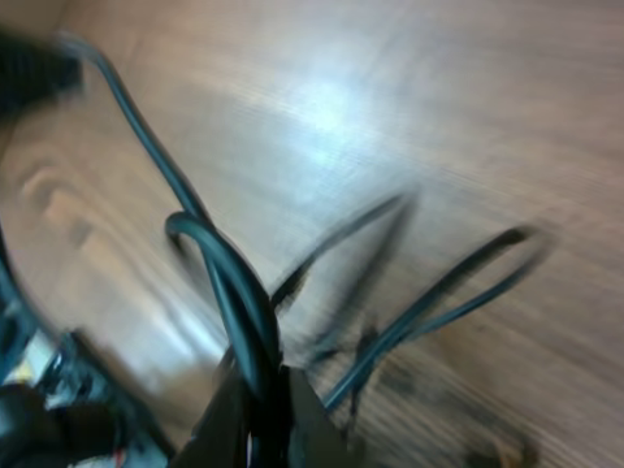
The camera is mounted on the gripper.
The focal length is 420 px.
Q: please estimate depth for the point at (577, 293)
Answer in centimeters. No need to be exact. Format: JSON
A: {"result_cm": 29}
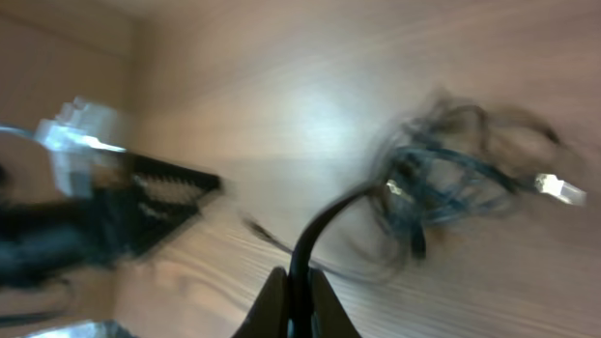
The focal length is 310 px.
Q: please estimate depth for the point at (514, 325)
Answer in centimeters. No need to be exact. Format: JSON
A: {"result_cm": 27}
